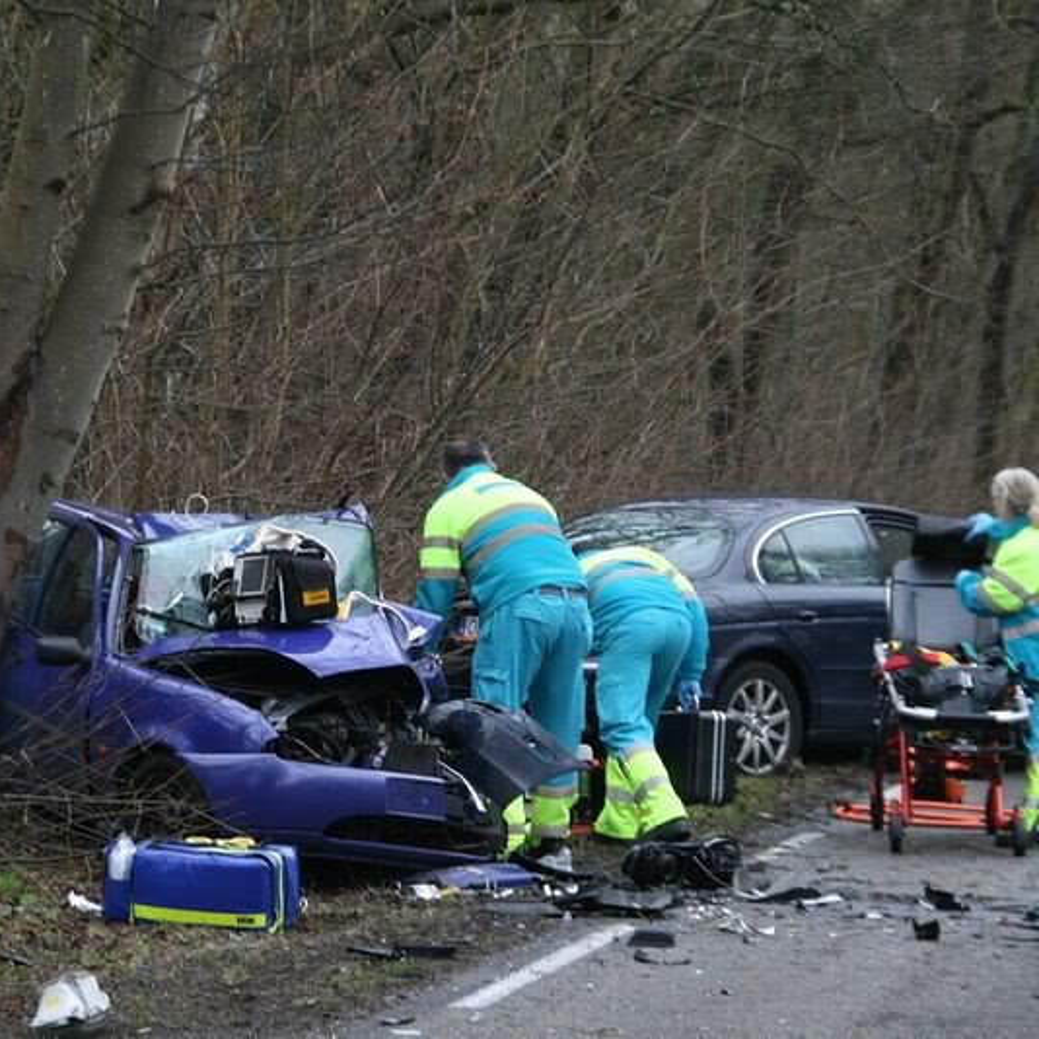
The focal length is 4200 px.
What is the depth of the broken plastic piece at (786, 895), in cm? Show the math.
Edges: (741, 899), (820, 890)
Actual size ≈ 34.8 cm
Size in the image = √((820 − 741)² + (899 − 890)²) = 80 px
Distance = focal length × actual size / size in the image = 4200 × 34.8 / 80 = 1827.0 cm
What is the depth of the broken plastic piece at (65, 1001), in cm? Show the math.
Edges: (35, 1006), (111, 1005)
Actual size ≈ 23.7 cm
Size in the image = √((111 − 35)² + (1006 − 1005)²) = 76 px
Distance = focal length × actual size / size in the image = 4200 × 23.7 / 76 = 1309.7 cm
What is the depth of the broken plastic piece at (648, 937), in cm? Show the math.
Edges: (628, 939), (676, 941)
Actual size ≈ 18.9 cm
Size in the image = √((676 − 628)² + (941 − 939)²) = 48 px
Distance = focal length × actual size / size in the image = 4200 × 18.9 / 48 = 1653.8 cm
